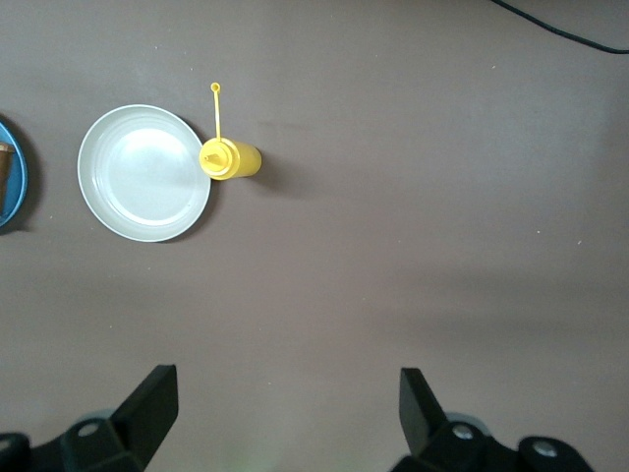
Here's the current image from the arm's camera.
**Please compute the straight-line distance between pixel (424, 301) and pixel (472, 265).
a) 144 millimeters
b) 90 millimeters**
b) 90 millimeters

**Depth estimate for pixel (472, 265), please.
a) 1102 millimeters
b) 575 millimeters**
b) 575 millimeters

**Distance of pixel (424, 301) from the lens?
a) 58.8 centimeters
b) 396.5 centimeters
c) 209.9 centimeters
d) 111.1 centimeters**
a) 58.8 centimeters

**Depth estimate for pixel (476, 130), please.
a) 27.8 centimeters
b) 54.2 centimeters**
b) 54.2 centimeters

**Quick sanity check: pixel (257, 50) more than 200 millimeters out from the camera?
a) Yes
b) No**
a) Yes

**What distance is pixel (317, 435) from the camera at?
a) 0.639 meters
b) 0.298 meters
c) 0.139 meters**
a) 0.639 meters

